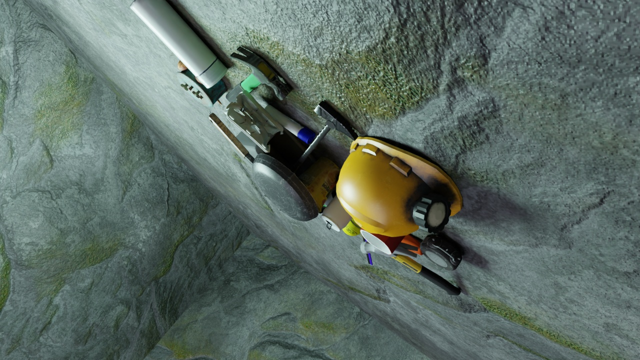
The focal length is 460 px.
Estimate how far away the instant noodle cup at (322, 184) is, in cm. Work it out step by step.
Edge pixels: (310, 194), (338, 167)
Real size ≈ 9.3 cm
Apparent size = √((338 − 310)² + (194 − 167)²) = 39 px
Depth = focal length × real size / apparent size = 460 × 9.3 / 39 = 109.7 cm
